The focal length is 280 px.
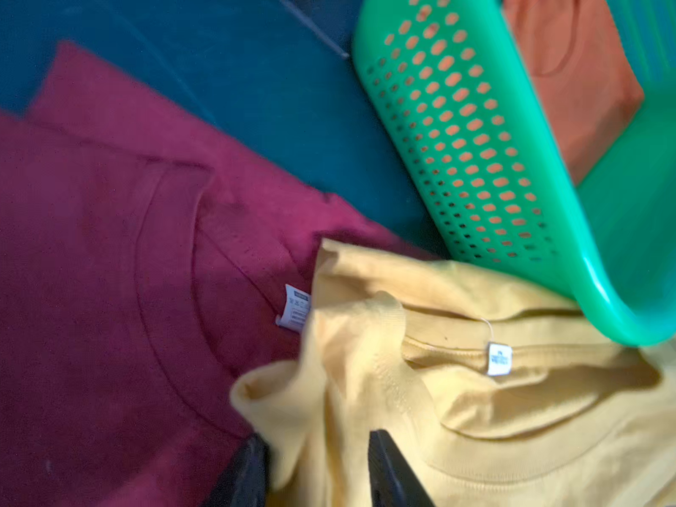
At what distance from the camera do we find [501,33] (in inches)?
4.30

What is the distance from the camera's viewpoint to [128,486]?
10.3 cm

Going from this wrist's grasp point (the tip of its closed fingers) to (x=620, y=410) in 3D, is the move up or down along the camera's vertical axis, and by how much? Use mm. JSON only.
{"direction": "down", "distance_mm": 38}

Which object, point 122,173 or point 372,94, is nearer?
point 122,173

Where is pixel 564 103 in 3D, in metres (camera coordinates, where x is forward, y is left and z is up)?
(0.273, -0.203, 0.126)

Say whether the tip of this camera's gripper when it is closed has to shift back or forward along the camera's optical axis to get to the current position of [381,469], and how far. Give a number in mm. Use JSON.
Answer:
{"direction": "back", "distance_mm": 22}

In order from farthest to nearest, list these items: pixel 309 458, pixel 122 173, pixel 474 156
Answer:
pixel 474 156 → pixel 122 173 → pixel 309 458

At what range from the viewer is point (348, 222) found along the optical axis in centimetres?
16.1

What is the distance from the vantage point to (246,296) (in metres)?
0.133

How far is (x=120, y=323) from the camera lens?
0.110 metres

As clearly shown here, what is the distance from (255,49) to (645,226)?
280 mm

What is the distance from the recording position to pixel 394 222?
7.71 inches

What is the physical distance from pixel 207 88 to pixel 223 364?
0.130 m

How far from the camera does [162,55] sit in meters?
0.137

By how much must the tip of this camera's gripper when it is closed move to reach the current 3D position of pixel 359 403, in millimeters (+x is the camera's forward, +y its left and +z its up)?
(18, -14, -3)

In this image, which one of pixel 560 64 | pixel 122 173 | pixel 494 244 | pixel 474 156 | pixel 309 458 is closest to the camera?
pixel 309 458

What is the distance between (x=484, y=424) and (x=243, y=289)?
0.148 metres

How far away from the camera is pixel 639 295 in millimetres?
169

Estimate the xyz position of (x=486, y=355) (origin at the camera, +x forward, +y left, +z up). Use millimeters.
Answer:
(163, -83, -54)

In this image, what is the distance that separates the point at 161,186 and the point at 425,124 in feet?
0.438

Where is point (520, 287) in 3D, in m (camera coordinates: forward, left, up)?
(0.160, -0.099, -0.018)

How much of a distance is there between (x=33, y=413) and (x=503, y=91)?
210mm

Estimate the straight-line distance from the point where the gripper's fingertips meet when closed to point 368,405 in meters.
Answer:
0.027

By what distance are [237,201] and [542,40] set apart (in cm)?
29.6

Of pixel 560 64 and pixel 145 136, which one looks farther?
pixel 560 64

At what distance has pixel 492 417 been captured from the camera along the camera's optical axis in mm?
161
